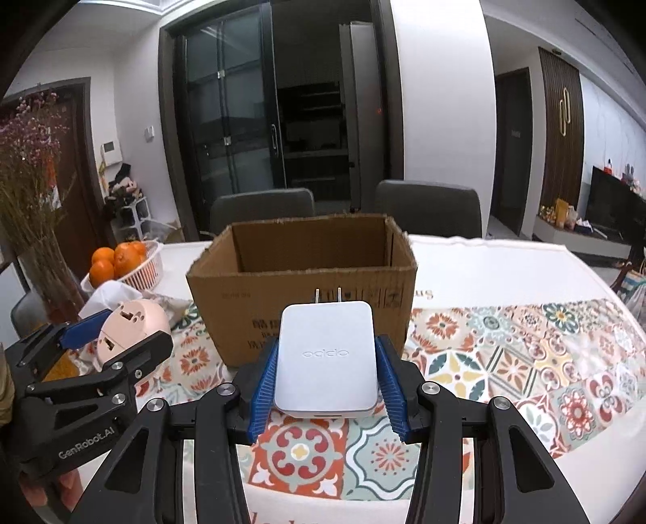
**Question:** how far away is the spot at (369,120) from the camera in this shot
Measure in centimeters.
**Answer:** About 130.0 cm.

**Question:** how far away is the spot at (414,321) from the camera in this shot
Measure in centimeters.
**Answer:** About 35.8 cm.

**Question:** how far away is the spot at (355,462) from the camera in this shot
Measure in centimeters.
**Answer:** About 19.3 cm.

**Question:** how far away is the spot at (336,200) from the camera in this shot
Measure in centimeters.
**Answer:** About 302.8 cm.

